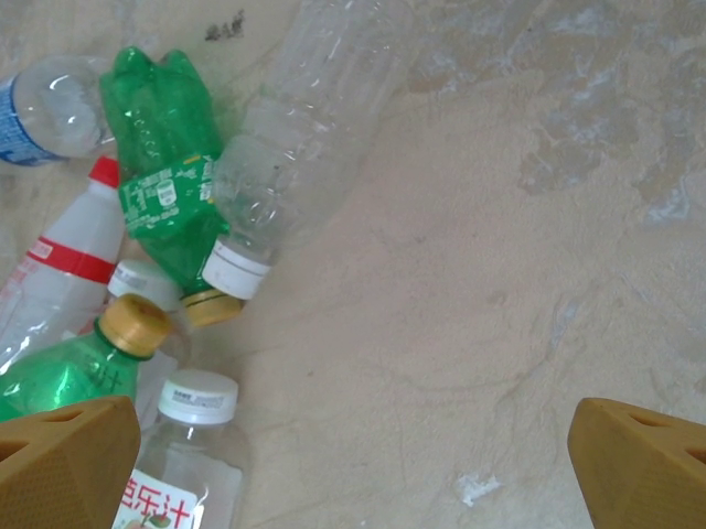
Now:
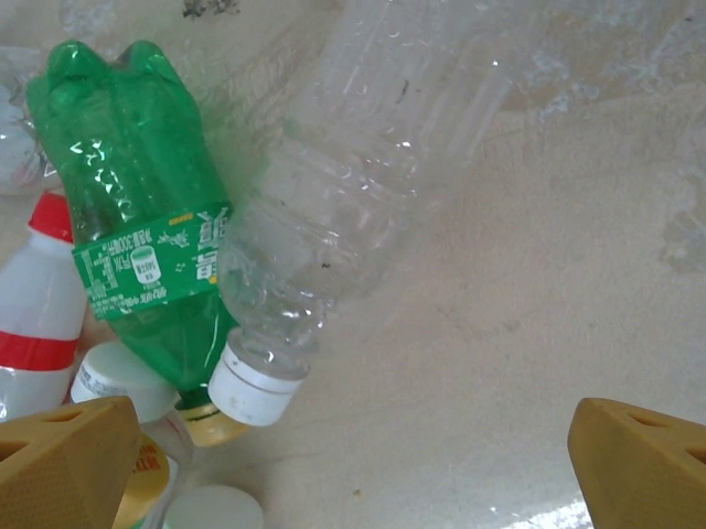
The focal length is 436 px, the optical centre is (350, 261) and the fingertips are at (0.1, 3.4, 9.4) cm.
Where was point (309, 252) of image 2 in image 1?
[272, 164]
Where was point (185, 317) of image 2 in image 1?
[191, 232]
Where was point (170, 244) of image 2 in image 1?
[183, 177]
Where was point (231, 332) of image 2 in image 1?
[221, 234]
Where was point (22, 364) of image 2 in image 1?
[75, 271]
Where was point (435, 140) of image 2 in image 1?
[347, 92]
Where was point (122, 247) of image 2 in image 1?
[152, 181]
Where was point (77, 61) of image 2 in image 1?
[133, 59]
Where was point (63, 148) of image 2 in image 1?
[118, 117]
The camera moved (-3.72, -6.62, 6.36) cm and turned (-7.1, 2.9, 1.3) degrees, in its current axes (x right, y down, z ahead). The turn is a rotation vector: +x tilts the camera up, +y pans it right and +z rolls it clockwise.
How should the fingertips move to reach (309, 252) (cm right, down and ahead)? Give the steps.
Match in image 1: (272, 164)
Lens distortion: small
Without the rotation = (272, 164) rotated by (7.1, -2.9, -1.3) degrees = (243, 106)
Disparity in y = 106 − 252 = -146 px
Pixels from centre = 106 − 261 = -155 px
Depth = (focal length × move down − pixels from centre × move ahead) ÷ disparity = (436 × (-6.62) − (-155) × 6.36) ÷ (-146) = (-2886.32 − (-985.8)) ÷ (-146) = -1900.52 ÷ (-146) = 13.0 cm
Right of the camera = (x − centre x) × depth ÷ focal length = (309 − 350) × 13.0 ÷ 436 = -1.2 cm
Down from the camera = (y − centre y) × depth ÷ focal length = (252 − 261) × 13.0 ÷ 436 = -0.3 cm
From the fingertips = (right, down, depth) − fingertips = (-1.2, -0.3, 13.0) − (0.1, 3.4, 9.4) = (-1.3, -3.7, 3.6) cm
Is that point where the fingertips would close? no
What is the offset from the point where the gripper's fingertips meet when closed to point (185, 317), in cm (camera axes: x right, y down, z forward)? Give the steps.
Match in image 1: (191, 232)
Lens distortion: small
Without the rotation = (191, 232) rotated by (7.1, -2.9, -1.3) degrees = (161, 180)
Disparity in y = 180 − 317 = -137 px
Pixels from centre = 180 − 261 = -81 px
Depth = (focal length × move down − pixels from centre × move ahead) ÷ disparity = (436 × (-6.62) − (-81) × 6.36) ÷ (-137) = (-2886.32 − (-515.16)) ÷ (-137) = -2371.16 ÷ (-137) = 17.3 cm
Right of the camera = (x − centre x) × depth ÷ focal length = (185 − 350) × 17.3 ÷ 436 = -6.5 cm
Down from the camera = (y − centre y) × depth ÷ focal length = (317 − 261) × 17.3 ÷ 436 = 2.2 cm
From the fingertips = (right, down, depth) − fingertips = (-6.5, 2.2, 17.3) − (0.1, 3.4, 9.4) = (-6.6, -1.2, 7.9) cm
Is that point where the fingertips would close? no
